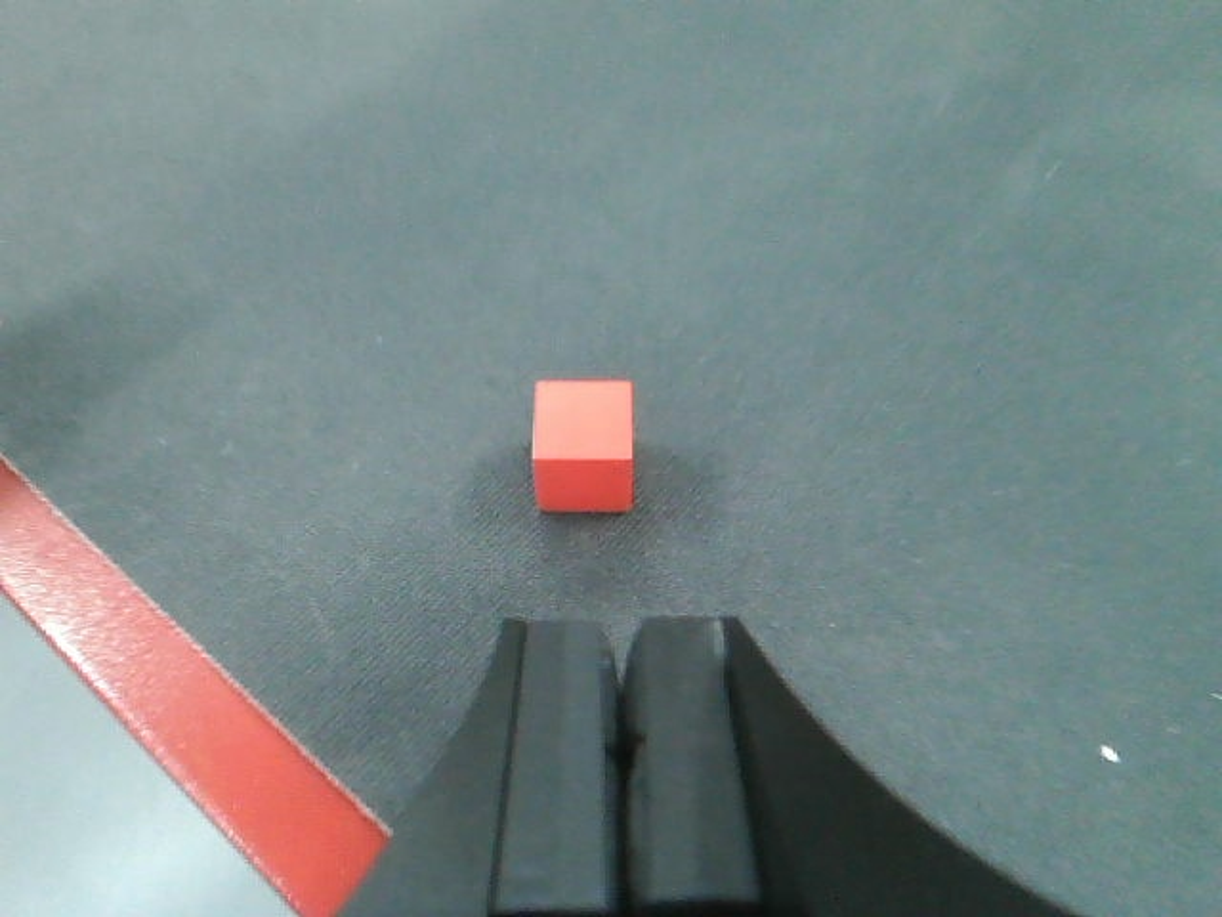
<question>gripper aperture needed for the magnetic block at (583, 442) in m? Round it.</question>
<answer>The magnetic block at (583, 442): about 0.03 metres.</answer>
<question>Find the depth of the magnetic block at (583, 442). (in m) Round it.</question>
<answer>Somewhere near 0.33 metres.</answer>
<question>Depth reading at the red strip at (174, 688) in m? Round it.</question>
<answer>Somewhere near 0.31 metres.</answer>
